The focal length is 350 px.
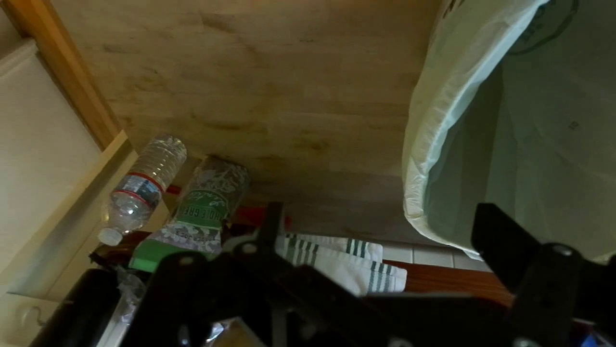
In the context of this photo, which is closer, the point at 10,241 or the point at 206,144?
the point at 206,144

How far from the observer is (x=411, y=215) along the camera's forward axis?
0.311 metres

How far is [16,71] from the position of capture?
1240 mm

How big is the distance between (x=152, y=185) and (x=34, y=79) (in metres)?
1.160

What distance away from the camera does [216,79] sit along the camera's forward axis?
1.657 feet

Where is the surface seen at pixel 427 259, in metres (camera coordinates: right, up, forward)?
(0.230, -0.167, 0.699)

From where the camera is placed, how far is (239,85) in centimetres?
50.5

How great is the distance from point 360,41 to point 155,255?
1.303 feet

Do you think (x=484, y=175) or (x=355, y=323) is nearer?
(x=355, y=323)

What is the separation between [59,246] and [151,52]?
61.2cm

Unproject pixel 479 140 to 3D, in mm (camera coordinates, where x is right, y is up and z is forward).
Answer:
(173, 36, 362)

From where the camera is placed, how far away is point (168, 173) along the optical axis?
1.892ft

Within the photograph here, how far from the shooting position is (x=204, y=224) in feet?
1.714

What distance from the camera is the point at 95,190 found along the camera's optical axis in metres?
0.896

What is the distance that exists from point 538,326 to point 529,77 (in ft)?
1.090

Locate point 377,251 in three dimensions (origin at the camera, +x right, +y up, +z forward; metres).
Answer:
(0.104, -0.119, 0.553)

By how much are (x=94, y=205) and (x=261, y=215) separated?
47.7 centimetres

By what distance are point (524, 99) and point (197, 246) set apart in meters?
0.444

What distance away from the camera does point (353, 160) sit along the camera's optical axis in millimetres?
574

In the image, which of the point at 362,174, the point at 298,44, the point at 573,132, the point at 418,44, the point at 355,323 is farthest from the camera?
the point at 362,174

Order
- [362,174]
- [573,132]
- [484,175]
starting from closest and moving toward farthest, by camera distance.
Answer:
[573,132] → [484,175] → [362,174]

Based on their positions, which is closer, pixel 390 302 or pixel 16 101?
pixel 390 302

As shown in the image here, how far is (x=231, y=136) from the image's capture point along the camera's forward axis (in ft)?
1.915
